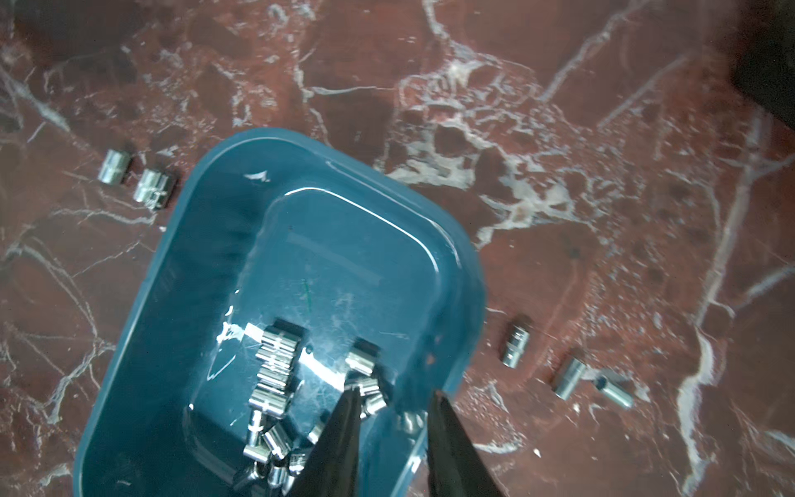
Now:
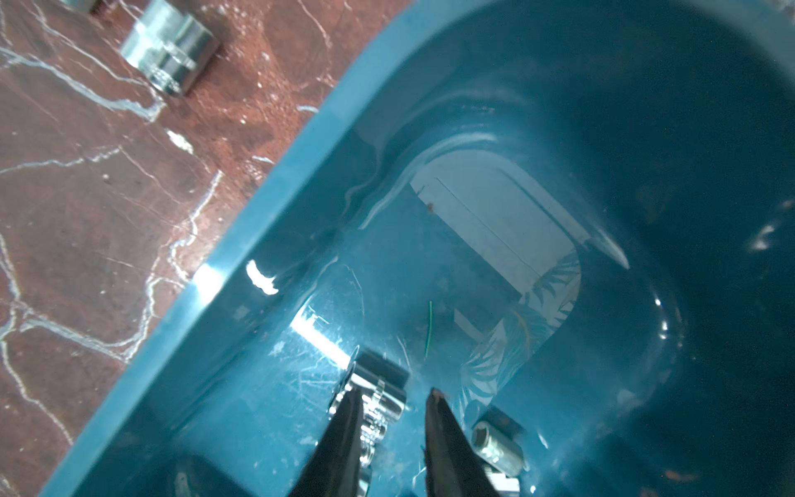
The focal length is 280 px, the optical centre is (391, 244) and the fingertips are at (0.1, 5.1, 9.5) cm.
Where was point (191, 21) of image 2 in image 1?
[160, 175]
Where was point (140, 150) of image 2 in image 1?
[148, 239]
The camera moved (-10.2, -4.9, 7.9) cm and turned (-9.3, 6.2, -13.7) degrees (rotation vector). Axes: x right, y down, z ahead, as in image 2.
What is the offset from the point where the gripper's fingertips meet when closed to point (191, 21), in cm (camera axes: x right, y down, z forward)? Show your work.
Match in image 1: (160, 175)
Lens distortion: small
Corrected for the turn = (160, 175) rotated by (9.3, -6.2, 13.7) degrees = (117, 46)
Shift in x = 117 - 191 = -74 px
Pixels from centre = 117 - 391 = -274 px
Depth = (focal length × move right - pixels from centre × move ahead) / shift = (280 × (-10.2) - (-274) × 7.9) / (-74) = (-2856 - (-2164.6)) / (-74) = -691.4 / (-74) = 9.3 cm
Right of the camera ≈ -6.7 cm
Down from the camera ≈ -7.0 cm
Offset = (right, down, depth) - fingertips = (-6.7, -7.0, 9.3) - (0.1, 5.1, 9.5) = (-6.8, -12.1, -0.2) cm
If I closed now, would that point be between the fingertips? no
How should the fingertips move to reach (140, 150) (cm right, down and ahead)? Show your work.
Match in image 1: (148, 239)
Lens distortion: small
Corrected for the turn = (148, 239) rotated by (9.3, -6.2, 13.7) degrees = (94, 120)
Shift in x = 94 - 140 = -46 px
Pixels from centre = 94 - 391 = -297 px
Depth = (focal length × move right - pixels from centre × move ahead) / shift = (280 × (-10.2) - (-297) × 7.9) / (-46) = (-2856 - (-2346.3)) / (-46) = -509.7 / (-46) = 11.1 cm
Right of the camera ≈ -10.0 cm
Down from the camera ≈ -3.5 cm
Offset = (right, down, depth) - fingertips = (-10.0, -3.5, 11.1) - (0.1, 5.1, 9.5) = (-10.1, -8.6, 1.6) cm
If I closed now, would that point be between the fingertips? no
